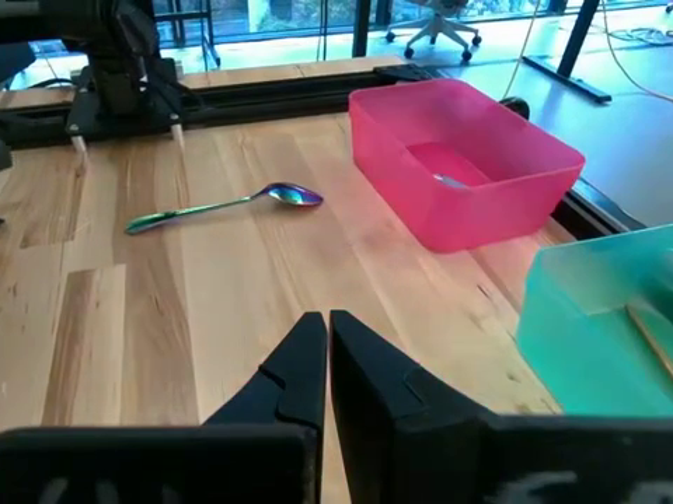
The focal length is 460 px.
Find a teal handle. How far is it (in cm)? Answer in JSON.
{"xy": [145, 223], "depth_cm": 39.1}
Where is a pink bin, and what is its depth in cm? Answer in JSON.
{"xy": [435, 132], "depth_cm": 48.7}
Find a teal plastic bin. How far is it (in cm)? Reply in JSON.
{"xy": [649, 270], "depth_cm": 29.5}
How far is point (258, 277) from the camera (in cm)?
34.4
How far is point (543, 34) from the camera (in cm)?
340.8
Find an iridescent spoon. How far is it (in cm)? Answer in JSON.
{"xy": [297, 196], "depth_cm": 40.3}
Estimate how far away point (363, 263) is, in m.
0.35
